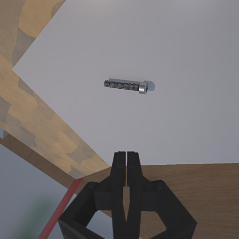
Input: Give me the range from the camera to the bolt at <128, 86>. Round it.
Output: It's roughly 29 centimetres from the lens.
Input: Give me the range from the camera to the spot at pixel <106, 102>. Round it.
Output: It's roughly 36 centimetres from the lens.
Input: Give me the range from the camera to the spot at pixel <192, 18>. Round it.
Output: It's roughly 20 centimetres from the lens.
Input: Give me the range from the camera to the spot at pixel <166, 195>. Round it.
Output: It's roughly 11 centimetres from the lens.
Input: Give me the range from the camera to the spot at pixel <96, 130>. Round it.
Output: It's roughly 44 centimetres from the lens.
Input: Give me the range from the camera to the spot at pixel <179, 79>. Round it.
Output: It's roughly 26 centimetres from the lens.
